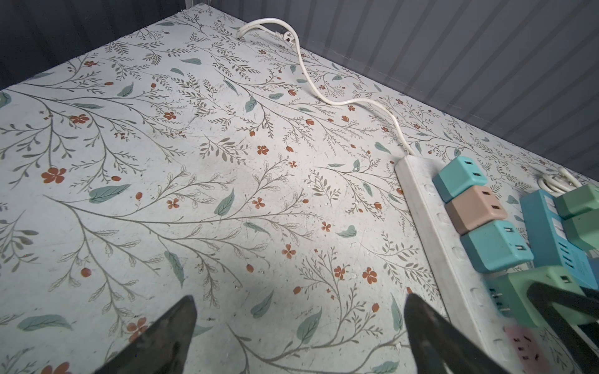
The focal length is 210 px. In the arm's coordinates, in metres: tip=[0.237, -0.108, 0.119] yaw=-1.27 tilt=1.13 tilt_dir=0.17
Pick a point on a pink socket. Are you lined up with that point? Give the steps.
Pink socket: pixel (525, 348)
Spot straight below the gripper: (263, 331)
Error right in the picture ~ 0.245 m
Error up in the picture ~ -0.013 m
Picture right, in the arm's axes = (cos(yaw), sin(yaw)) = (cos(-1.27), sin(-1.27)) = (0.296, -0.955)
Picture up, in the arm's axes = (-sin(yaw), cos(yaw)) = (0.955, 0.296)
Move = error right * picture right + error up * picture up = 0.245 * (0.296, -0.955) + (-0.013) * (0.955, 0.296) = (0.060, -0.238) m
Target = tip + move = (0.237, -0.108) + (0.060, -0.238) = (0.297, -0.346) m
Length of the move = sqrt(0.060**2 + (-0.238)**2) = 0.245 m
Lined up (within 0.02 m)? 0.245 >= 0.02, so no
